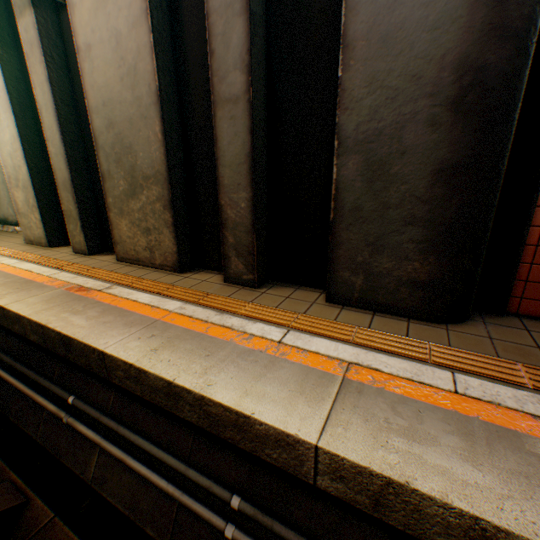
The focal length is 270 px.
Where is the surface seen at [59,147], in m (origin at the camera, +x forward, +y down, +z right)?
(4.97, -2.22, -3.84)

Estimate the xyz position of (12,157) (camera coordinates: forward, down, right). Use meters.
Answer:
(5.86, -2.40, -5.53)

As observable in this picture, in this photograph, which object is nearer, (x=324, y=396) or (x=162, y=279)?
(x=324, y=396)

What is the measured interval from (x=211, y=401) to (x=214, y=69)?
347 cm

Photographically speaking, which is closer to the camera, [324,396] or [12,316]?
[324,396]

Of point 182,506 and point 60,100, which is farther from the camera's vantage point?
point 60,100

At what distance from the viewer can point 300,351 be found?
2400mm

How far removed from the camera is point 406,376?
2058 millimetres

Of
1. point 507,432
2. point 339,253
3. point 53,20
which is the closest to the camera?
point 507,432

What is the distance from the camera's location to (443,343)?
2464mm

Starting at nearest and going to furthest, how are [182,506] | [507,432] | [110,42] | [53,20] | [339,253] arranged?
[507,432], [182,506], [339,253], [110,42], [53,20]

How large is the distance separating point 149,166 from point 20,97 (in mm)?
3887

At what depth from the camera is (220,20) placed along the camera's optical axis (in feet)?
9.72

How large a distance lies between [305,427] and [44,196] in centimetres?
719

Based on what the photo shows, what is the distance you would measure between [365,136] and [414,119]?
416 millimetres

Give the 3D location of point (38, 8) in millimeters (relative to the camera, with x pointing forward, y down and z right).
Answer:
(4313, -4123, -3654)

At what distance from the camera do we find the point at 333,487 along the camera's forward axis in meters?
1.59

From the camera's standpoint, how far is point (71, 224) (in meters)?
5.50

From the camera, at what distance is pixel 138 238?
4665 mm

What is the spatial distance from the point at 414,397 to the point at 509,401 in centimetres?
61

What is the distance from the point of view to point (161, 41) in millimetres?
3532

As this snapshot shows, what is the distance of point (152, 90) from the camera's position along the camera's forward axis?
3657 millimetres

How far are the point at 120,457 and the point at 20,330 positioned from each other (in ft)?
7.16
